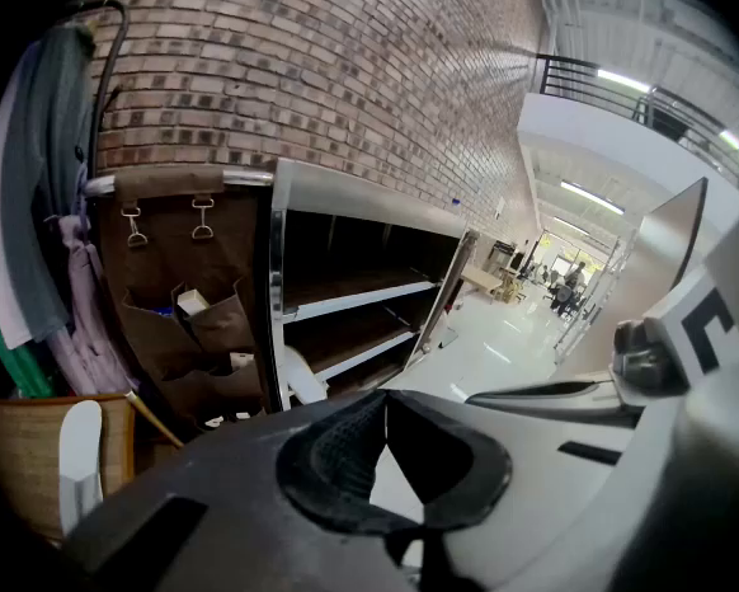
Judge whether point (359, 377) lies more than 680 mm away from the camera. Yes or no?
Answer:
Yes
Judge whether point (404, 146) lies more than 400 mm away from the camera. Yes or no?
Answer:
Yes
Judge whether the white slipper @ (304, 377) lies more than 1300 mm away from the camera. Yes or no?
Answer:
No
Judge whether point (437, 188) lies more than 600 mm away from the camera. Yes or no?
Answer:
Yes
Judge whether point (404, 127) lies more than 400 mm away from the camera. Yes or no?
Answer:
Yes
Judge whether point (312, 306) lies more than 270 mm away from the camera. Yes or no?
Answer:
Yes
